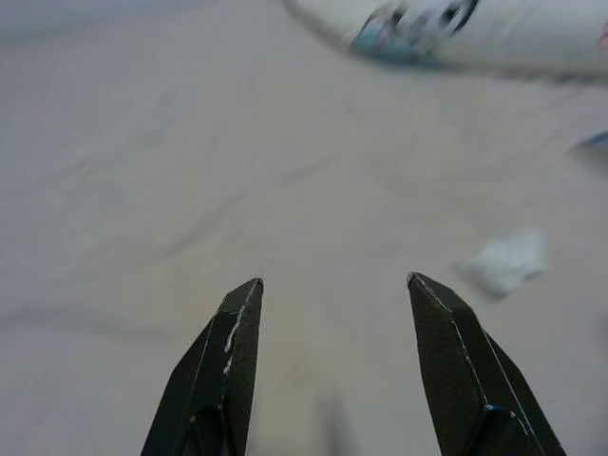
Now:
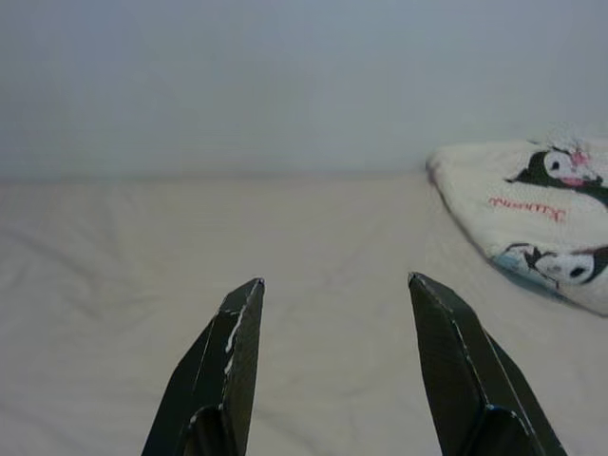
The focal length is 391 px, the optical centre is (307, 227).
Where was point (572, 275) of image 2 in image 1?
[442, 23]
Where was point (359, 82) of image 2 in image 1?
out of view
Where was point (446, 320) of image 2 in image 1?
on the gripper
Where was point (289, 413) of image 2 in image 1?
[67, 313]
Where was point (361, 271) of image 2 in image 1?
[182, 109]
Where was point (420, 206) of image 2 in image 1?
[259, 24]
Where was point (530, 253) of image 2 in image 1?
[389, 17]
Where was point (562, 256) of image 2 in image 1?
[426, 2]
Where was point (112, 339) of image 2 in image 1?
out of view
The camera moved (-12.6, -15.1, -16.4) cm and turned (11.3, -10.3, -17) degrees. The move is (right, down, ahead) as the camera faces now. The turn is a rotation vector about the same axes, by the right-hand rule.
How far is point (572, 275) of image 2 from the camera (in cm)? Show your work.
Same point in image 1: (442, 23)
Lens distortion: small
Without the rotation = (442, 23) rotated by (-11.3, 10.3, 17) degrees = (558, 156)
Disparity in y = 156 - 275 = -119 px
Pixels from centre = 156 - 227 = -71 px
Depth = (focal length · move down - pixels from centre · move ahead) / disparity = (391 · (-15.1) - (-71) · (-16.4)) / (-119) = (-5904.1 - 1164.4) / (-119) = -7068.5 / (-119) = 59.4 cm
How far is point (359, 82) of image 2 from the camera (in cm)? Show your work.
Same point in image 1: out of view, so can't triangulate
Depth ≈ 83.9 cm
